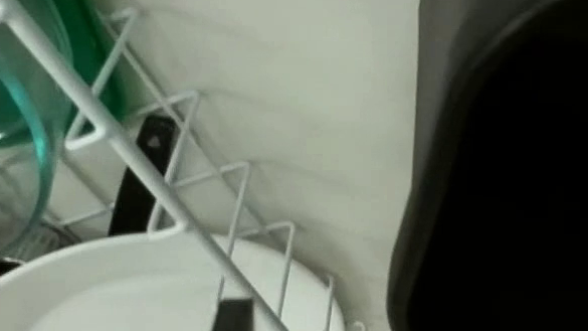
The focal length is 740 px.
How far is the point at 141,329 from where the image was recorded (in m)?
0.407

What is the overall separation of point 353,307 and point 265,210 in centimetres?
9.0

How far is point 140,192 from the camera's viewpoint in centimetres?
37.1

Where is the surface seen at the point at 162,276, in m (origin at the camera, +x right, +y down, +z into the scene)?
(-0.068, 0.058, 0.380)

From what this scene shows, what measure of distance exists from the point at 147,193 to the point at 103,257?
40mm

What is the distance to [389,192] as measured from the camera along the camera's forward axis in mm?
368

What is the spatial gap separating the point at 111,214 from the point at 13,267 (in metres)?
0.056

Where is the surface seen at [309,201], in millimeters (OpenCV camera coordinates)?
(8, 19, 378)

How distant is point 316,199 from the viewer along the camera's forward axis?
37.6 centimetres

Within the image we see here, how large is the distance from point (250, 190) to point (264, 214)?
0.019 metres

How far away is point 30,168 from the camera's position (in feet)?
1.217

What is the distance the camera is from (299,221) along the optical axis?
38.9 centimetres

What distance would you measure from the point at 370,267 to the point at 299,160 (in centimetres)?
8.4

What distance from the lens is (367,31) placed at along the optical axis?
0.310 metres

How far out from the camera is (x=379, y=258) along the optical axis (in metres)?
0.401

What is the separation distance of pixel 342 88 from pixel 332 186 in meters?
0.060

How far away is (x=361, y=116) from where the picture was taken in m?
0.339

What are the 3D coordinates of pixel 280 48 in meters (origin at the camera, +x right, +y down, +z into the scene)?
(-0.005, -0.049, 0.320)
